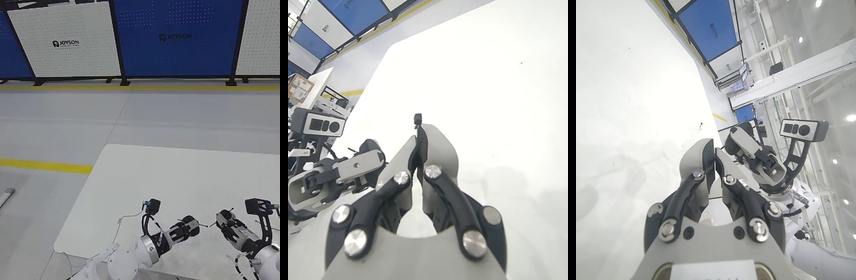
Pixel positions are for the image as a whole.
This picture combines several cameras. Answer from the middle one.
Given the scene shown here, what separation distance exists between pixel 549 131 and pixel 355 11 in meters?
3.712

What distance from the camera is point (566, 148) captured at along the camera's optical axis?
191mm

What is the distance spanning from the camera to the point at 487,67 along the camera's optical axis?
1.032 feet

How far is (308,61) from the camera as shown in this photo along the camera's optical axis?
3990 millimetres

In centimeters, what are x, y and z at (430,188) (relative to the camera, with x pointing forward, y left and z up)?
(8.9, -0.2, -2.8)

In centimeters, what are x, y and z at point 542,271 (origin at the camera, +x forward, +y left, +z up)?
(16.2, -11.8, -13.5)

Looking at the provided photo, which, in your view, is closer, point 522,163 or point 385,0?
point 522,163

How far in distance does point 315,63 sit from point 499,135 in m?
5.489

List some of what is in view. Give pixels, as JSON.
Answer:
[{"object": "thin black zip tie", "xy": [418, 120]}]

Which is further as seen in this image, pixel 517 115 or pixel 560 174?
pixel 517 115

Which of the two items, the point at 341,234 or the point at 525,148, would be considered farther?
the point at 525,148

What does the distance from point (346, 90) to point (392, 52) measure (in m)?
2.454

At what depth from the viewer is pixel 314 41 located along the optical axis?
366.2 cm

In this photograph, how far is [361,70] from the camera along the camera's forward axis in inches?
101.84

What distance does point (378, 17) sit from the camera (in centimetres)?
268.0

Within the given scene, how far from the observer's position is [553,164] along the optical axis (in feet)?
0.631

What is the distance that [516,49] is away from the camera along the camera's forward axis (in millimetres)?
291

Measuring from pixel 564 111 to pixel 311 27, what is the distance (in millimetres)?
4843
